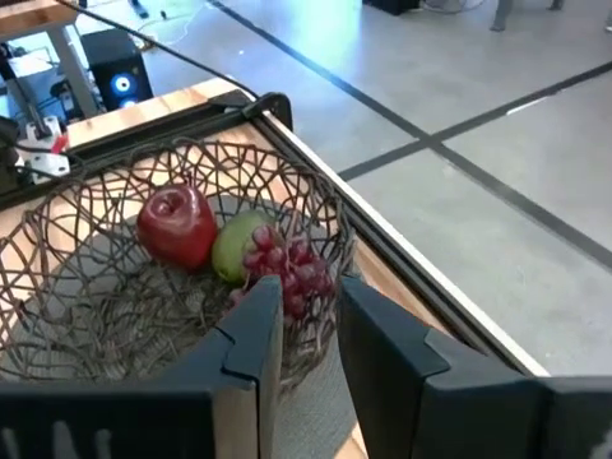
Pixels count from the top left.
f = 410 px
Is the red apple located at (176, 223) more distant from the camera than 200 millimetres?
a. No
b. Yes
b. Yes
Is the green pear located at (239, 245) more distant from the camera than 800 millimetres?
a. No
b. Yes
a. No
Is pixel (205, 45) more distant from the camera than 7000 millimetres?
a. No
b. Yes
a. No
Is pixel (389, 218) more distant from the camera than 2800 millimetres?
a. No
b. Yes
a. No
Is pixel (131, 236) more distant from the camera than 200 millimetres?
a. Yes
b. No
a. Yes
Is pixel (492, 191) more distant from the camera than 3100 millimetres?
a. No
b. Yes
a. No
